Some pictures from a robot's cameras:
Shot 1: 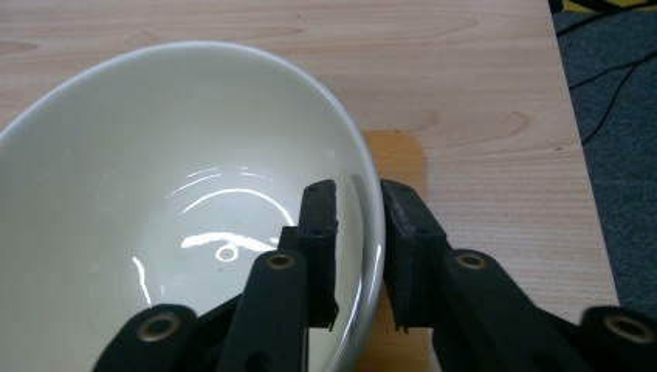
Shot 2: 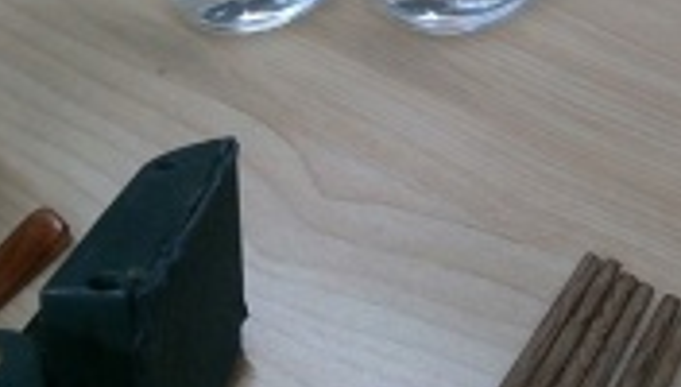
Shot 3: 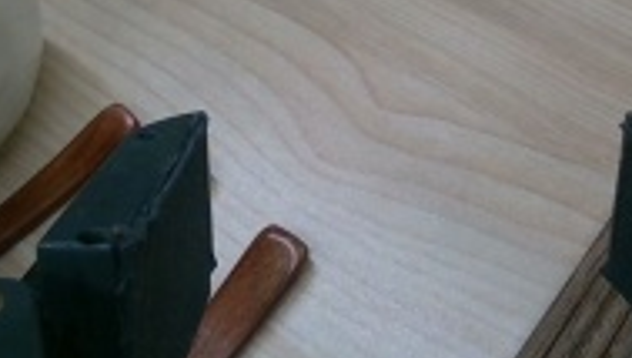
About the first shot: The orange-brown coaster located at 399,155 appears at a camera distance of 15.6 cm.
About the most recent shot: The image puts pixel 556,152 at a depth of 20.4 cm.
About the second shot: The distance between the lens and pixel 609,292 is 20.8 cm.
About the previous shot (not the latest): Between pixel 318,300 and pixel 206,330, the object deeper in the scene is pixel 318,300.
